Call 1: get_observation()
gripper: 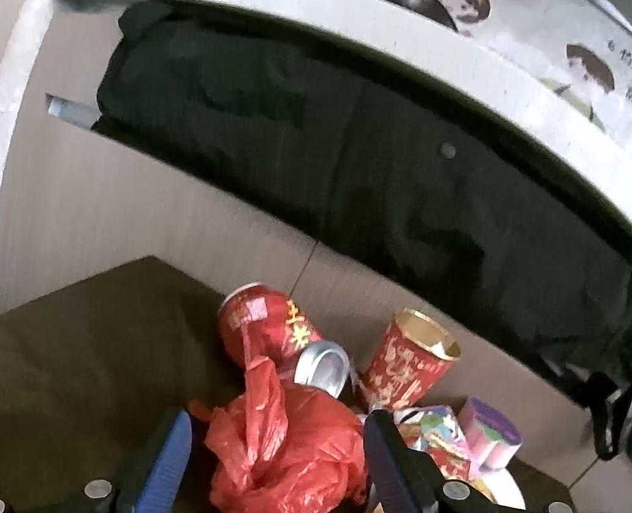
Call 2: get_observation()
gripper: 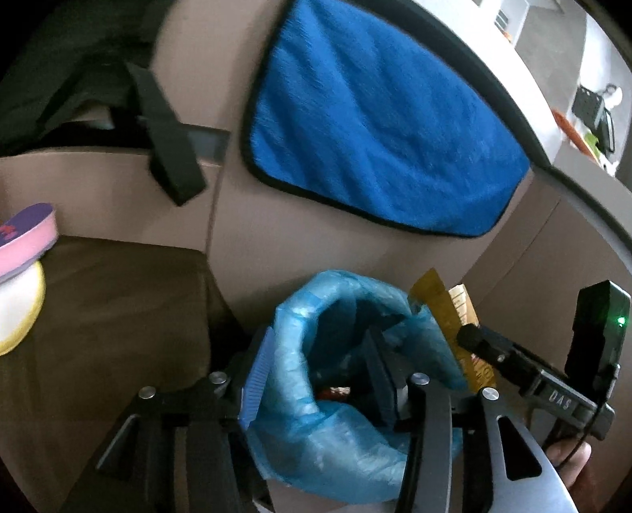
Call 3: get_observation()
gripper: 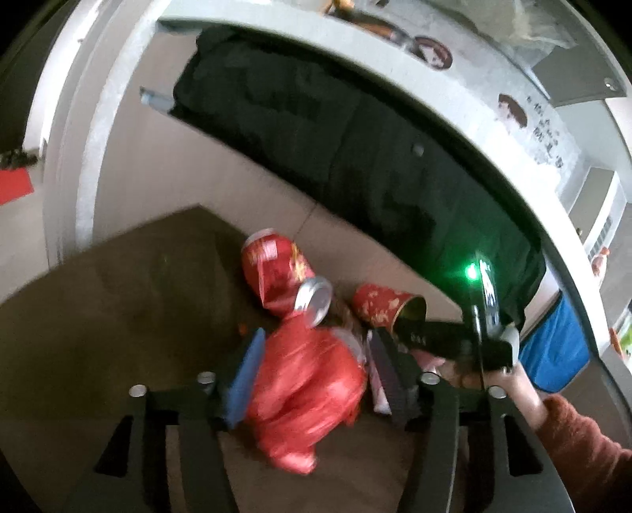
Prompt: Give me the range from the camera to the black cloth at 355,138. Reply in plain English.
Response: In this image, the depth of the black cloth at 355,138 is roughly 263 mm.

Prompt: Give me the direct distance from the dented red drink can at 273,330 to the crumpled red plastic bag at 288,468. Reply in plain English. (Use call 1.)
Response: Taking depth into account, the dented red drink can at 273,330 and the crumpled red plastic bag at 288,468 are 141 mm apart.

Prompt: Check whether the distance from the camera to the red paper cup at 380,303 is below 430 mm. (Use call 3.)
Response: yep

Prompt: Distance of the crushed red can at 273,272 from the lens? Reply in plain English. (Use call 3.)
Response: Looking through the camera, the crushed red can at 273,272 is about 244 mm away.

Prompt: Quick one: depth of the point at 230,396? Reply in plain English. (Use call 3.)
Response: The point at 230,396 is at a depth of 67 mm.

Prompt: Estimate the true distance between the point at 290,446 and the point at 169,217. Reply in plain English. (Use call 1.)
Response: The distance of the point at 290,446 from the point at 169,217 is about 314 mm.

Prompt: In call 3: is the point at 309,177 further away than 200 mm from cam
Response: yep

